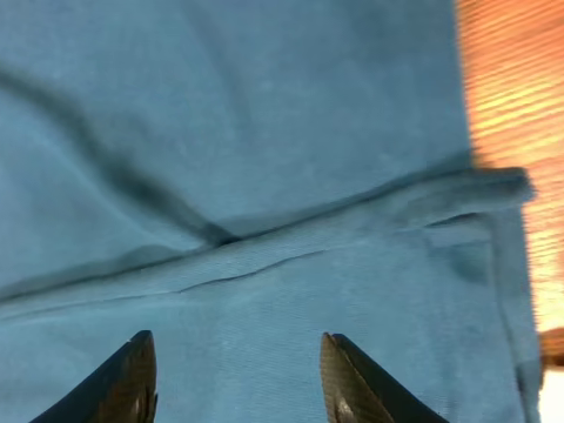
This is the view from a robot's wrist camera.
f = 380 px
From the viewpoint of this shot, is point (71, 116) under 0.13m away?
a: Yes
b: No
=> b
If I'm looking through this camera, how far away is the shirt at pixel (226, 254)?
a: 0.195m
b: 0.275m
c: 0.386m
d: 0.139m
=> a
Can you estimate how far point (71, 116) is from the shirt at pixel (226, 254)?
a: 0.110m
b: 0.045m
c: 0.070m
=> a
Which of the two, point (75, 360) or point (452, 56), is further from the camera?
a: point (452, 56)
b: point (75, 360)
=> b
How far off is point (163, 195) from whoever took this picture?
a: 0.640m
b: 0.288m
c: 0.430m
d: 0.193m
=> d
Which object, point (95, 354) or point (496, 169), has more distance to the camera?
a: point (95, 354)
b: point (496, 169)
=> a
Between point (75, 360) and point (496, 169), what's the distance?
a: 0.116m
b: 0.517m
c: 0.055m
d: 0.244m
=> d
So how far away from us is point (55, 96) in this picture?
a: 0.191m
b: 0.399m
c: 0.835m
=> a
